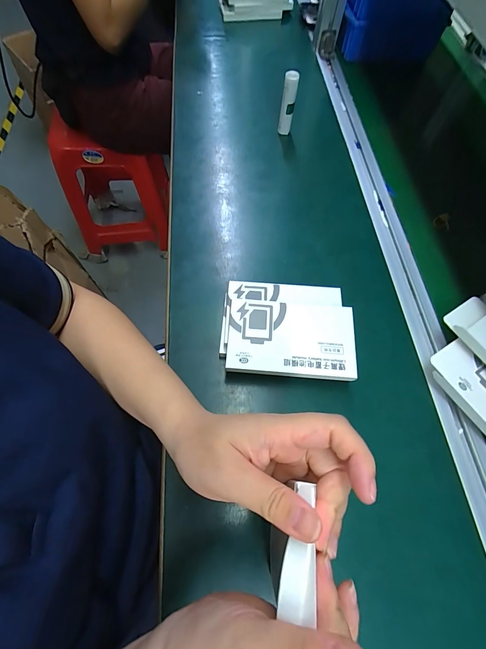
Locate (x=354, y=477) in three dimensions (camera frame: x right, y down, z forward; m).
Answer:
(0.058, 0.080, 0.151)

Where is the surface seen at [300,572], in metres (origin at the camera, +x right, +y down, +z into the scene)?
(0.030, 0.129, 0.148)

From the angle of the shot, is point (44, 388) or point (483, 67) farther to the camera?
point (483, 67)

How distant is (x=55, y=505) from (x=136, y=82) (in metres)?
0.979

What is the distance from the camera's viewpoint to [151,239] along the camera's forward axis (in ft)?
3.874

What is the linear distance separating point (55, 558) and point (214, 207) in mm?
427

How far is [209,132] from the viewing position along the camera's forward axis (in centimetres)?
52.1

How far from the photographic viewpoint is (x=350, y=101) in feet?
1.872

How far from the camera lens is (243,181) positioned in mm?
468

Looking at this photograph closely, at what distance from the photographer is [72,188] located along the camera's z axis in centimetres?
97.8

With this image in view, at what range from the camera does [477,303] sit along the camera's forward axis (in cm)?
35.7

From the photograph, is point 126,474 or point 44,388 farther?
point 126,474

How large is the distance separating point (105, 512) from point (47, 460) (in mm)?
80

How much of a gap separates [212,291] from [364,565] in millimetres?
327

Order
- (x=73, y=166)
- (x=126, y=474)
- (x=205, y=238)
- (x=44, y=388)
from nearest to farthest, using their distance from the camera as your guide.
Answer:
(x=44, y=388) < (x=126, y=474) < (x=205, y=238) < (x=73, y=166)

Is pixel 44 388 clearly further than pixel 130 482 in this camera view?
No

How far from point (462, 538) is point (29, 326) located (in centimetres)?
41.8

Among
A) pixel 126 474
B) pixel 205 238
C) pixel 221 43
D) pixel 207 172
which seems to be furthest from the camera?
pixel 221 43

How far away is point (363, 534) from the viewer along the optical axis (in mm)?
273

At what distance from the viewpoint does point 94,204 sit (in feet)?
4.327

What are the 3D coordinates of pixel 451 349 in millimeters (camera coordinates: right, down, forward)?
(231, 28, 329)

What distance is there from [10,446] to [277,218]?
0.409m

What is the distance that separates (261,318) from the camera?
322 millimetres
